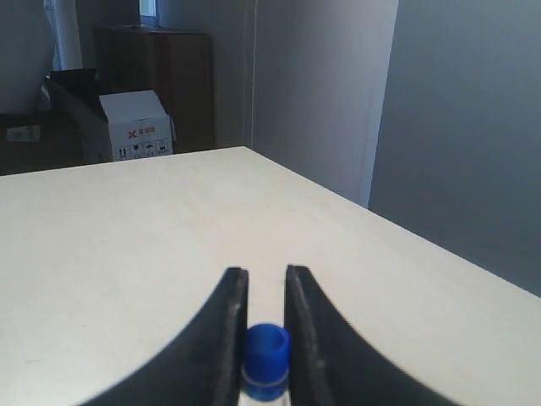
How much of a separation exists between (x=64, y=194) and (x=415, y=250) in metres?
0.435

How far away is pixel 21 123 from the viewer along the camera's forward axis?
144.6 cm

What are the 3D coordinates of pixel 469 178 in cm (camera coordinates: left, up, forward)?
(-36.2, 1.3, 76.0)

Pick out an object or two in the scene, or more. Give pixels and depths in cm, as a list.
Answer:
- white cardboard box (136, 127): 134.0 cm
- blue-capped tube (268, 348): 10.0 cm
- dark cabinet (170, 85): 150.6 cm

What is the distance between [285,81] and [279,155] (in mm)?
237

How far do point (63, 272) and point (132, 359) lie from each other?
135 millimetres

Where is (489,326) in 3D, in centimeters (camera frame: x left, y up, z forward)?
(-18.1, -11.6, 34.7)

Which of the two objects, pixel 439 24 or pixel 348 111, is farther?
pixel 348 111

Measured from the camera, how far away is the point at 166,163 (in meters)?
0.677

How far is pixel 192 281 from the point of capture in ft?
1.247

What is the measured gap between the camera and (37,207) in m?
0.499

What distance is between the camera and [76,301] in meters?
0.344

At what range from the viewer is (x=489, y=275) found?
1.382 ft

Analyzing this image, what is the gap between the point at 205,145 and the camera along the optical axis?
168.0cm

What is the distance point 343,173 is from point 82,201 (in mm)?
697

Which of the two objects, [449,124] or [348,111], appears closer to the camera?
[449,124]

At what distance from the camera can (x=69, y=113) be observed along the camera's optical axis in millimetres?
1544
